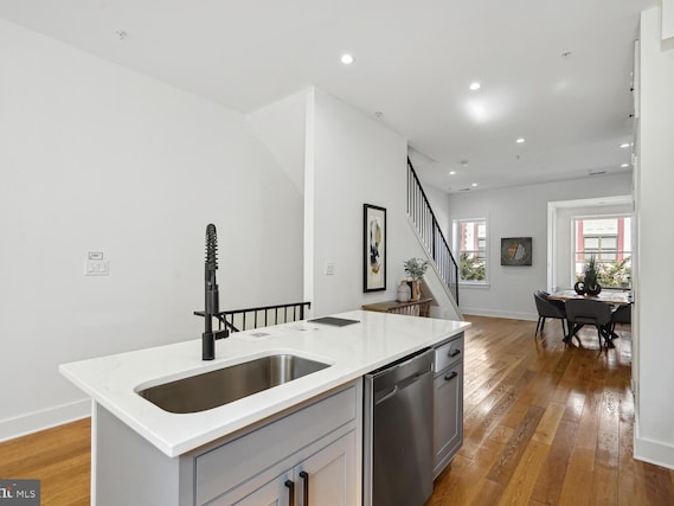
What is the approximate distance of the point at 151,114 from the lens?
330 cm

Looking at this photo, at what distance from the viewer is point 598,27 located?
256 cm

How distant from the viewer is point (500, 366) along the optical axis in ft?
14.2

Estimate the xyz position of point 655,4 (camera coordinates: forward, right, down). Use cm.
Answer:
(231, 203, -159)

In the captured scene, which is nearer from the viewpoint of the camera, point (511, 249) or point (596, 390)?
point (596, 390)

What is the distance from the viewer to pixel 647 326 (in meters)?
2.31

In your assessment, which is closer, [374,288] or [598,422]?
[598,422]

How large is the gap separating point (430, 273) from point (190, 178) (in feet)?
10.9

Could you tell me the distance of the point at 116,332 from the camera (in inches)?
120

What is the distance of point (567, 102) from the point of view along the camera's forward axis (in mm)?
3757

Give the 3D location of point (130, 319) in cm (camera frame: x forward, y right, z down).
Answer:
(313, -178, 57)

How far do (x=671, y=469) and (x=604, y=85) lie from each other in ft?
10.3

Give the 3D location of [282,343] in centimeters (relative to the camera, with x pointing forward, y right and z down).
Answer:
(181, -27, 45)

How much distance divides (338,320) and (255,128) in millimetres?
2692

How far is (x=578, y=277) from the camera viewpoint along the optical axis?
7661 millimetres

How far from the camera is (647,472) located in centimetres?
218

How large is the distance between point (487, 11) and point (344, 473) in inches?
111

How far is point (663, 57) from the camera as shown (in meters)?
2.28

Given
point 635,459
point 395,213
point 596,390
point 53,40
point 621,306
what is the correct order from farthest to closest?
point 621,306 > point 395,213 > point 596,390 > point 53,40 > point 635,459

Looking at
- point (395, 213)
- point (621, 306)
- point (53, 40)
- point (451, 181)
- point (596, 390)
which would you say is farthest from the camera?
point (451, 181)

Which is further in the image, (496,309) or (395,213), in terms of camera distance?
(496,309)

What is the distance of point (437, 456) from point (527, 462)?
28.1 inches

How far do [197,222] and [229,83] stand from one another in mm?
1355
